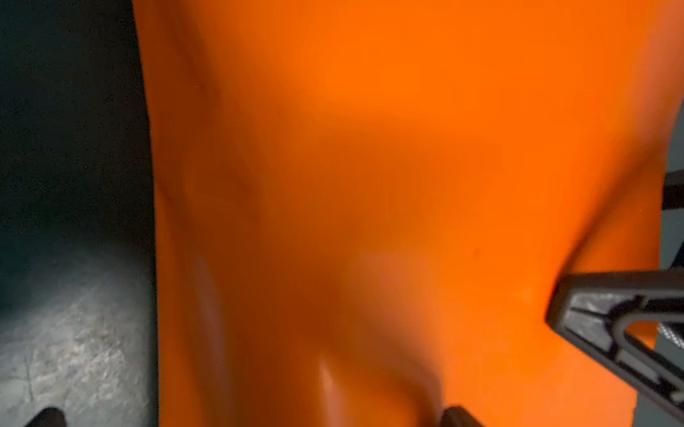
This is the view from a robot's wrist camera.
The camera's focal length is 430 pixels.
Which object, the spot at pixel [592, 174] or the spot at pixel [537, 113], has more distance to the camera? The spot at pixel [592, 174].
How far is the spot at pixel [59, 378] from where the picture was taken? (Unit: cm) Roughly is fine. Approx. 11 centimetres.
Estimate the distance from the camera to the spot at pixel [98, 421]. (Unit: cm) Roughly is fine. Approx. 13 centimetres.
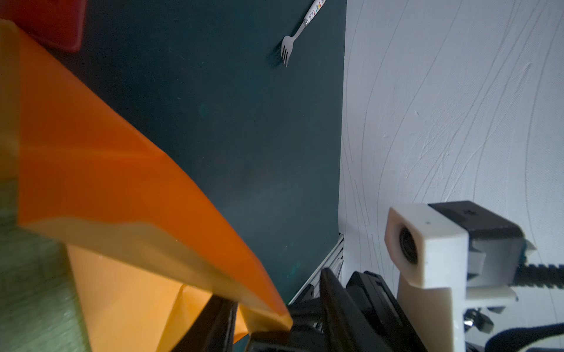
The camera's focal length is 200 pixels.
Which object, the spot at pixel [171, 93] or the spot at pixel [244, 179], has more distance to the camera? The spot at pixel [244, 179].
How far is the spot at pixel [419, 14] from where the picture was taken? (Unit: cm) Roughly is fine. Approx. 41 centimetres.
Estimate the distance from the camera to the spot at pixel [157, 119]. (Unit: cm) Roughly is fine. Approx. 17 centimetres.
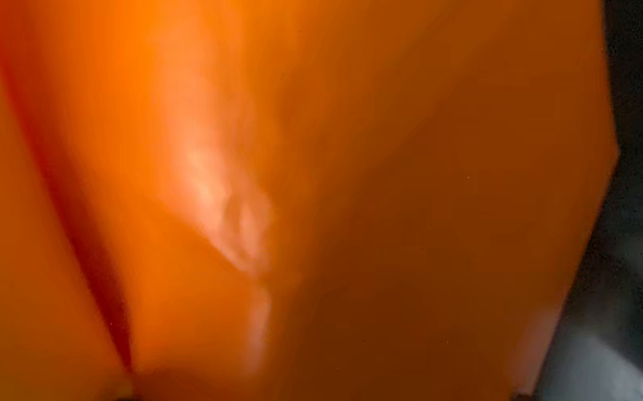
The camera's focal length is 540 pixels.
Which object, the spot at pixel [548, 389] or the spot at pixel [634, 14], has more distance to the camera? The spot at pixel [548, 389].
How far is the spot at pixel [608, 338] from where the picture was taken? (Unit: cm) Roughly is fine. Approx. 11 centimetres.
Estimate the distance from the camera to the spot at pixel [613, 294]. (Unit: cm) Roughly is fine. Approx. 11 centimetres.
